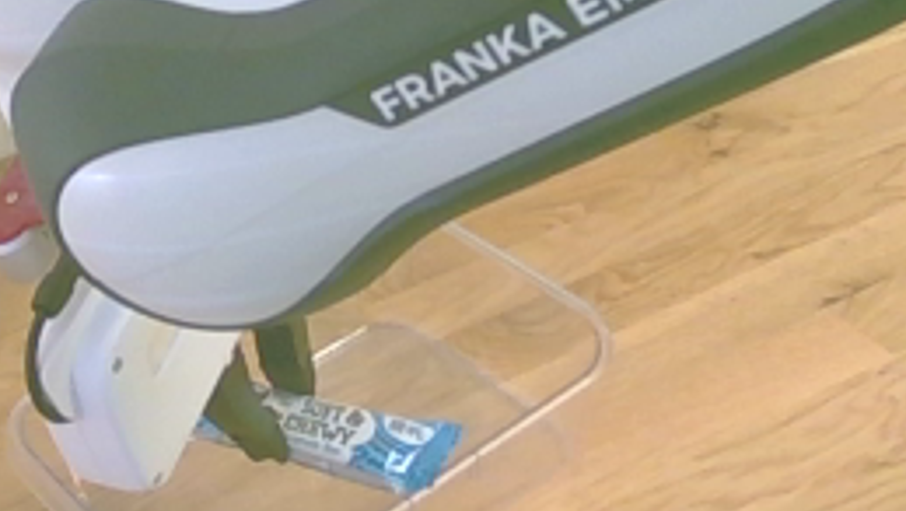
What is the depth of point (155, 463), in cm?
49.7
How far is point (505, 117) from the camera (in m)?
0.288
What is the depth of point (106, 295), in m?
0.468
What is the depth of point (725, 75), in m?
0.272
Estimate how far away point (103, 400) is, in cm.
46.4
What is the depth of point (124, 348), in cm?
46.7
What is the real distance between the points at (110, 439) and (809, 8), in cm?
29.4
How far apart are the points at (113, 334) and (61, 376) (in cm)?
2.2
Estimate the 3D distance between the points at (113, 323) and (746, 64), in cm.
25.3
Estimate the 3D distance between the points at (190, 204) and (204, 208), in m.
0.003
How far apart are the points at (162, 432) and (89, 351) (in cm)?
5.5
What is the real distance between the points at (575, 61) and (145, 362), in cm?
25.1
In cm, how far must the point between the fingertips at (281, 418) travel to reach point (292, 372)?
2.5
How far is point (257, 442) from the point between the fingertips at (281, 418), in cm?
2.6
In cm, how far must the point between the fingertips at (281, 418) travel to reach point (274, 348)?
4.0
